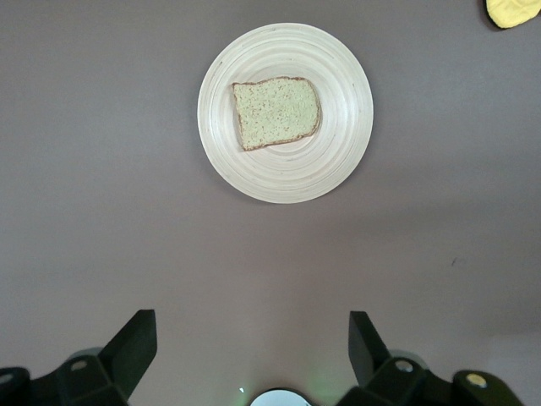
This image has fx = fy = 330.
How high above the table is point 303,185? ~27 millimeters
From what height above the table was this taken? ~622 millimeters
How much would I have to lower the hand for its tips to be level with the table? ~472 millimeters
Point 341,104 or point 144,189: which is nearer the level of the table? point 144,189
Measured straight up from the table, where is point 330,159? ~25 millimeters
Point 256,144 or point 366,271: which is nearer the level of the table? point 366,271
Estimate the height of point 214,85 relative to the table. ~29 millimeters
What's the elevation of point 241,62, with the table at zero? ~25 millimeters
